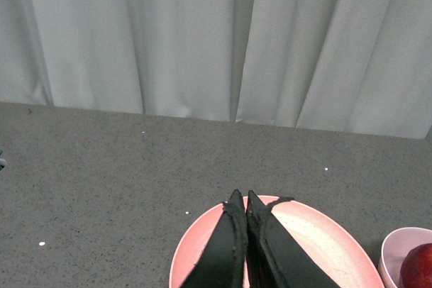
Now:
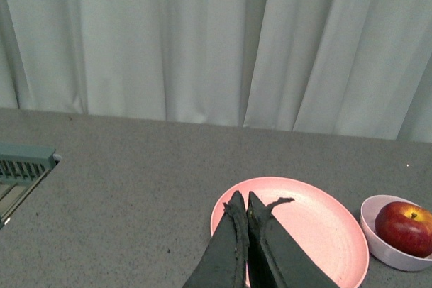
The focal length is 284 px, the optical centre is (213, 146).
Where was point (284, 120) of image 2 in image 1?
[286, 114]
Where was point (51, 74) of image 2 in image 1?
[3, 57]
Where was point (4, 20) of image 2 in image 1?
out of view
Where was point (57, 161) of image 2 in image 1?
[2, 166]
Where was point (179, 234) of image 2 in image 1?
[133, 277]
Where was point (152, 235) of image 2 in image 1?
[96, 277]
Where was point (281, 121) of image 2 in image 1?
[282, 115]
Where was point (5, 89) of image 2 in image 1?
out of view
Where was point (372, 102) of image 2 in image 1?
[396, 93]
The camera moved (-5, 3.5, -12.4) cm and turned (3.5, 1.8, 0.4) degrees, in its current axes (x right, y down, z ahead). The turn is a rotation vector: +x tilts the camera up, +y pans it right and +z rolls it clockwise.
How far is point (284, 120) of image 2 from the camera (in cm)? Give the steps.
Same point in image 1: (286, 114)
Lens distortion: small
Without the rotation = (286, 114) rotated by (-3.5, -1.8, -0.4) degrees = (276, 131)
Parallax in y = 131 - 120 = 11 px
Pixels from centre = 131 - 146 = -15 px
Depth = (focal length * move down - pixels from centre * move ahead) / parallax = (284 * 3.5 - (-15) * (-12.4)) / 11 = (994 - 186) / 11 = 808 / 11 = 73.5 cm
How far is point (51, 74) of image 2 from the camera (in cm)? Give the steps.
Same point in image 1: (3, 57)
Lens distortion: small
Without the rotation = (3, 57) rotated by (-3.5, -1.8, -0.4) degrees = (-8, 75)
Parallax in x = -8 - 51 = -59 px
Pixels from centre = -8 - 213 = -221 px
Depth = (focal length * move right - pixels from centre * move ahead) / parallax = (284 * (-5) - (-221) * (-12.4)) / (-59) = (-1420 - 2740.4) / (-59) = -4160.4 / (-59) = 70.5 cm
